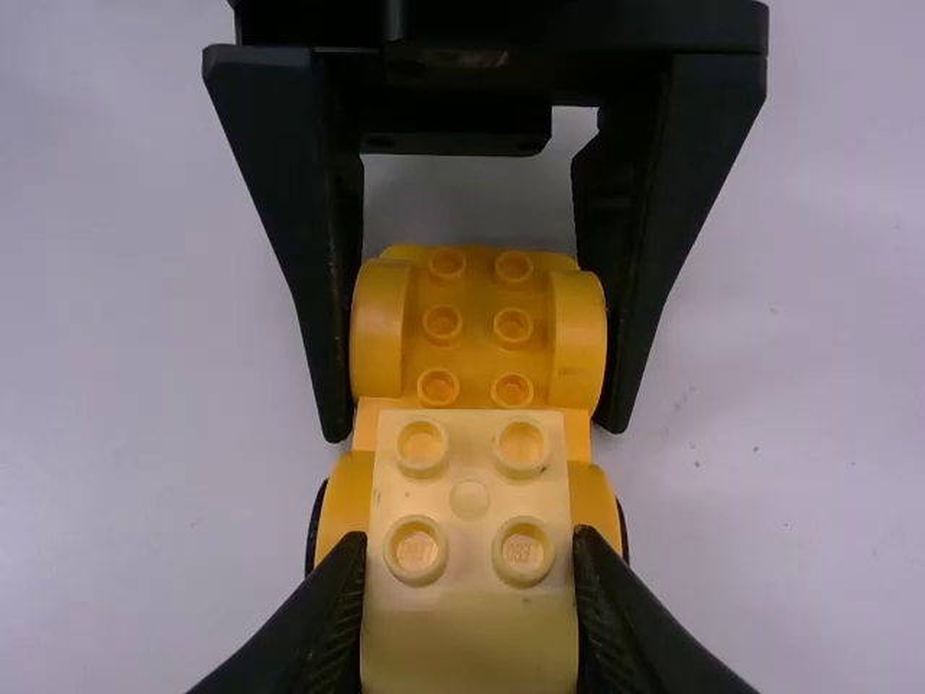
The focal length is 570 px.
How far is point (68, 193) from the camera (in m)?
0.18
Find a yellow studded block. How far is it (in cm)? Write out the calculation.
Pixel: (470, 592)
Edges: (367, 551), (570, 551)
Span in pixels = 570 − 367 = 203 px
Physical span ≈ 3.1 cm
Depth = focal length × physical span ÷ span in pixels = 570 × 3.1 ÷ 203 = 8.7 cm
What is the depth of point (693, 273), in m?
0.17
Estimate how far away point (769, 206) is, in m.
0.18
